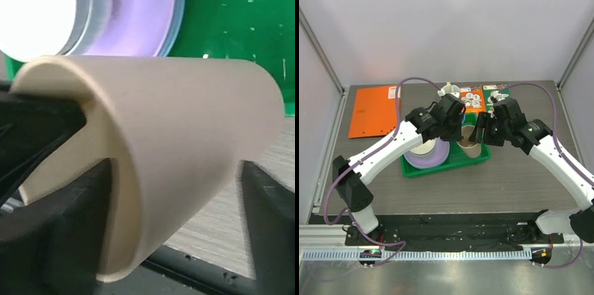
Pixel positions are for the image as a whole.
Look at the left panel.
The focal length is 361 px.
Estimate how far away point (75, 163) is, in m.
0.181
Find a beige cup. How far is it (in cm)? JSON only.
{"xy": [171, 115], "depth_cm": 12.7}
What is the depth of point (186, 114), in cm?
13.4
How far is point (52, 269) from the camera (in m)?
0.079
